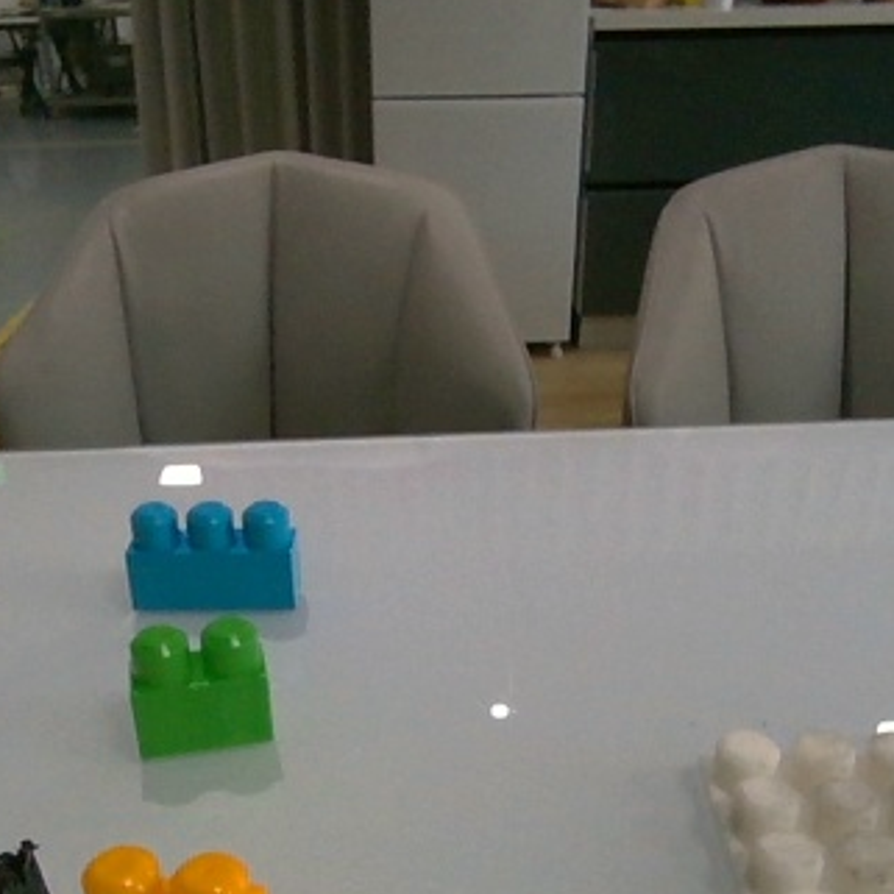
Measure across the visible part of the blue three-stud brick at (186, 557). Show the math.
Actual size ≈ 9.6 cm
Edges: (126, 557), (296, 557)
Apparent size = 296 - 126 = 170 px
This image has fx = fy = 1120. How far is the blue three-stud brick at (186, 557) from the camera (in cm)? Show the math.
Depth = focal length * actual size / apparent size = 1120 * 9.6 / 170 = 63.2 cm
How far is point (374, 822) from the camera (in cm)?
49.0
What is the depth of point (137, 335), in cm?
103.9
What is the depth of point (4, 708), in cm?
57.4
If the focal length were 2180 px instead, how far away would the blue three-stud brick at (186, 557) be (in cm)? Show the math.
Depth = focal length * actual size / apparent size = 2180 * 9.6 / 170 = 123.1 cm
